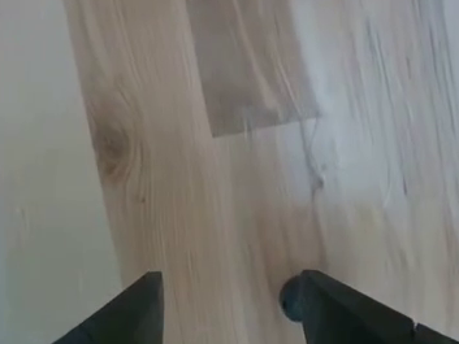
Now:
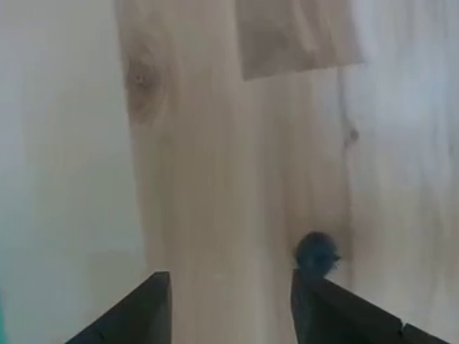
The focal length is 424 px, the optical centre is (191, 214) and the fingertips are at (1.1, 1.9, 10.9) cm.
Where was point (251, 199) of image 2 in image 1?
[230, 251]
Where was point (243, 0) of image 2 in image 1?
[205, 63]
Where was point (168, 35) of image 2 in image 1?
[134, 98]
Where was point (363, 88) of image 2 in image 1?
[323, 140]
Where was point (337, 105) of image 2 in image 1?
[302, 156]
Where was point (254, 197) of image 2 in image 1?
[233, 250]
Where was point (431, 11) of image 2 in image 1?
[373, 69]
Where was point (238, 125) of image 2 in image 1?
[211, 180]
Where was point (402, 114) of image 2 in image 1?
[360, 162]
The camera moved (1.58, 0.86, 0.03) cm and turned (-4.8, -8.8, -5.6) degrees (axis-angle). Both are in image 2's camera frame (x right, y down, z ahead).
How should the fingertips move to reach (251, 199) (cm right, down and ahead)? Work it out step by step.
In image 1: (230, 251)
Lens distortion: small
With the camera's turn undone = (230, 251) rotated by (4.8, 8.8, 5.6) degrees = (295, 223)
Shift in x = 295 − 251 = 44 px
Pixels from centre = 295 − 191 = 104 px
Depth = (focal length × move right − pixels from centre × move ahead) ÷ shift = (424 × 1.58 − 104 × 0.03) ÷ 44 = (669.92 − 3.12) ÷ 44 = 666.8 ÷ 44 = 15.2 cm
Right of the camera = (x − centre x) × depth ÷ focal length = (251 − 191) × 15.2 ÷ 424 = 2.2 cm
Down from the camera = (y − centre y) × depth ÷ focal length = (199 − 214) × 15.2 ÷ 424 = -0.5 cm
Offset = (right, down, depth) − fingertips = (2.2, -0.5, 15.2) − (1.1, 1.9, 10.9) = (1.1, -2.4, 4.3) cm
Between the fingers? no
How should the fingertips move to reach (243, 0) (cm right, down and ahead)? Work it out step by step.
In image 1: (205, 63)
Lens distortion: small
With the camera's turn undone = (205, 63) rotated by (4.8, 8.8, 5.6) degrees = (290, 24)
Shift in x = 290 − 243 = 47 px
Pixels from centre = 290 − 191 = 99 px
Depth = (focal length × move right − pixels from centre × move ahead) ÷ shift = (424 × 1.58 − 99 × 0.03) ÷ 47 = (669.92 − 2.97) ÷ 47 = 666.95 ÷ 47 = 14.2 cm
Right of the camera = (x − centre x) × depth ÷ focal length = (243 − 191) × 14.2 ÷ 424 = 1.7 cm
Down from the camera = (y − centre y) × depth ÷ focal length = (0 − 214) × 14.2 ÷ 424 = -7.2 cm
Offset = (right, down, depth) − fingertips = (1.7, -7.2, 14.2) − (1.1, 1.9, 10.9) = (0.6, -9.1, 3.3) cm
Between the fingers? no
